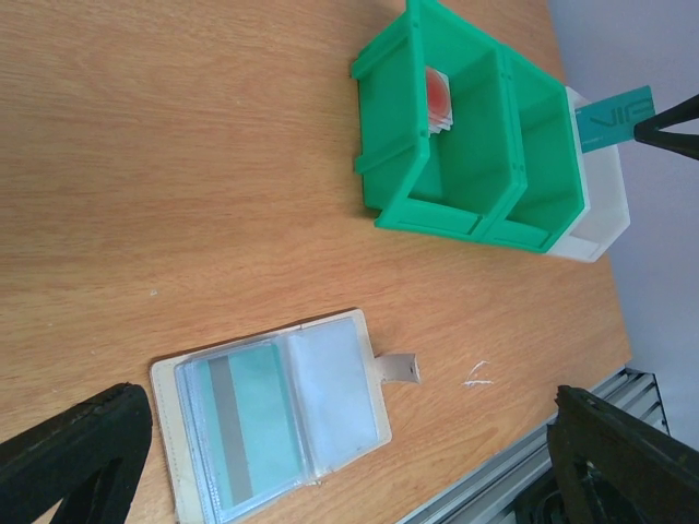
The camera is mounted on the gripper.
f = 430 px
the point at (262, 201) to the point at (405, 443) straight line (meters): 0.221
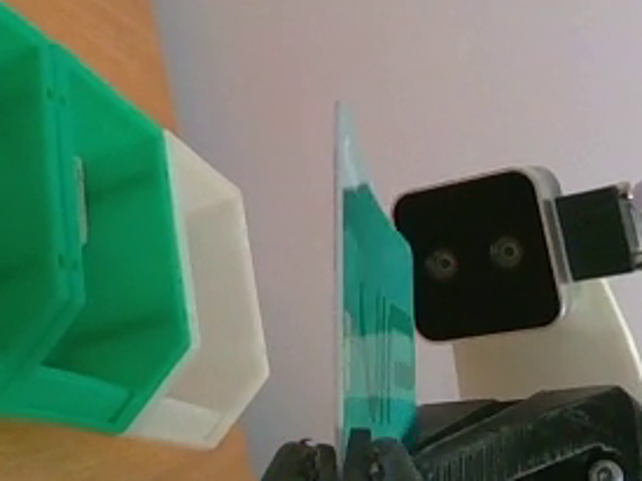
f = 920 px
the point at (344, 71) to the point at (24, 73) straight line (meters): 0.406
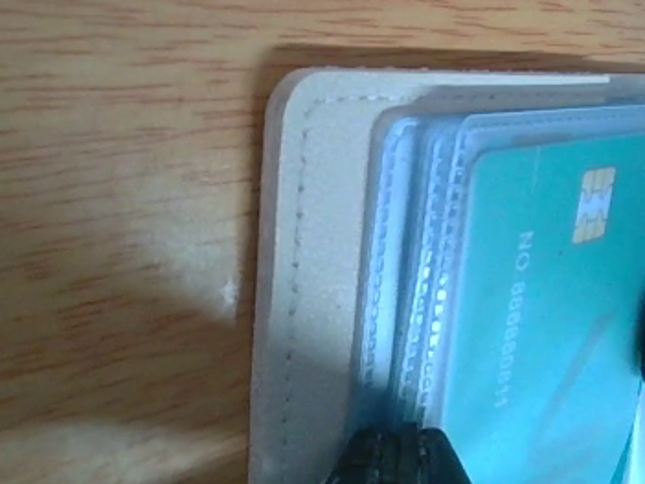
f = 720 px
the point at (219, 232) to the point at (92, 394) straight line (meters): 0.021
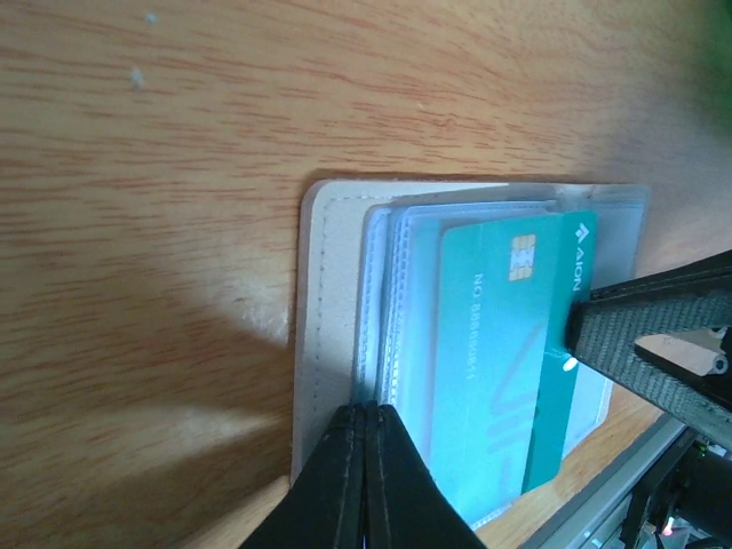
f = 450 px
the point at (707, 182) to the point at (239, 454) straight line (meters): 0.264
